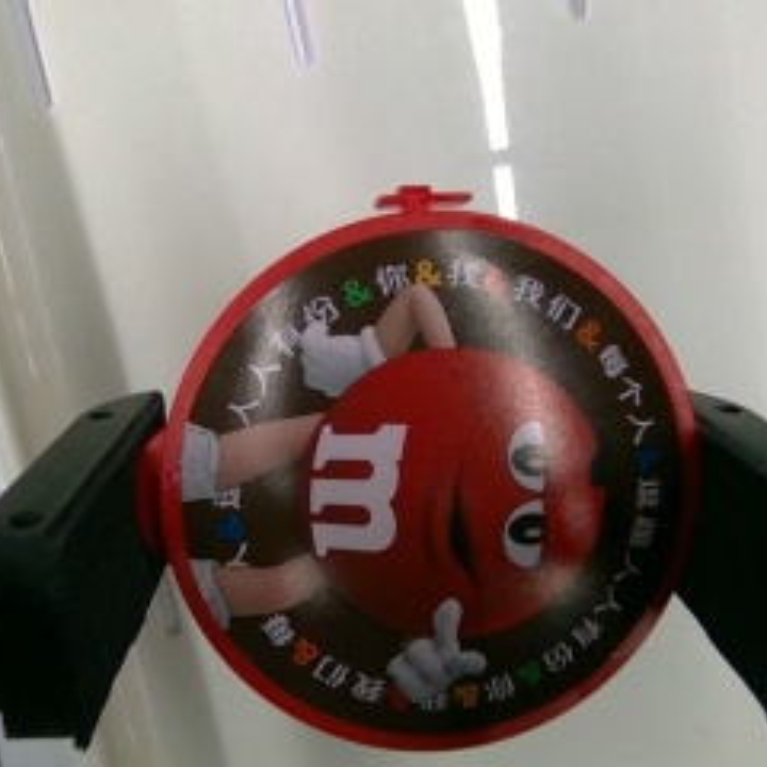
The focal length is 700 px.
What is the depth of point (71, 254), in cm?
14.5
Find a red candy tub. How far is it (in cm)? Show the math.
Position in the image: (423, 480)
Edges: (238, 672), (622, 288)
Apparent span = sqrt((622 - 238)^2 + (672 - 288)^2) = 543 px
Physical span: about 6.1 cm
Distance from the camera = focal length * physical span / apparent span = 700 * 6.1 / 543 = 7.9 cm
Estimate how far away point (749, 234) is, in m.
0.169
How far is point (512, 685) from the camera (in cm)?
8.0
